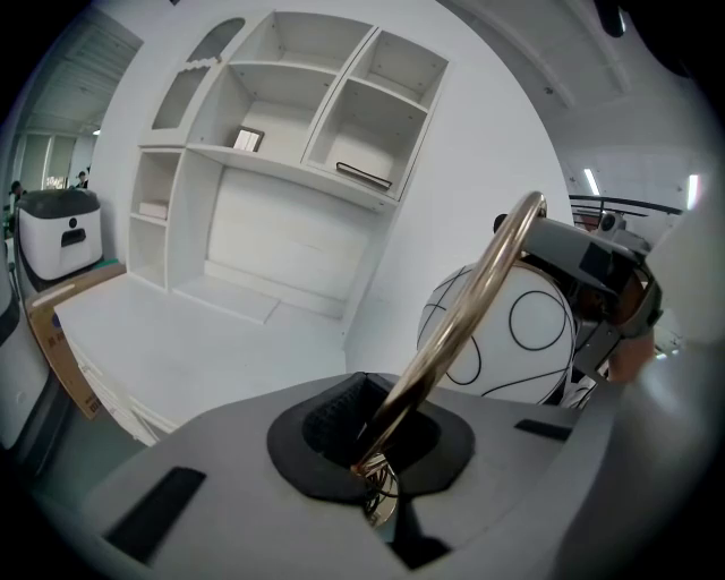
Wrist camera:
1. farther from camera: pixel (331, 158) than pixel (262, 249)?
No.
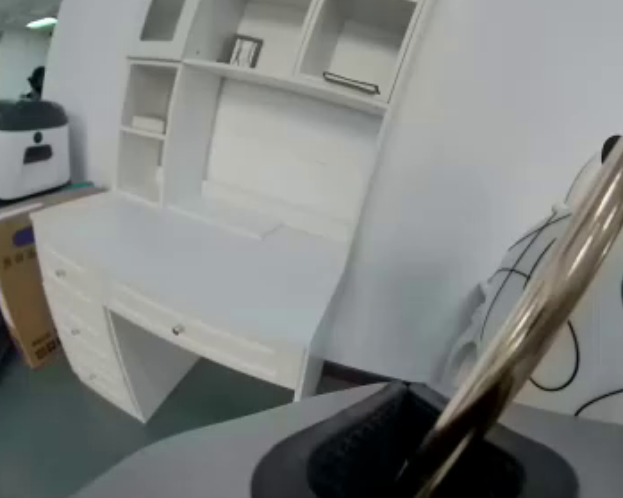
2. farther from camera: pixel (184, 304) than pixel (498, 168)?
No.
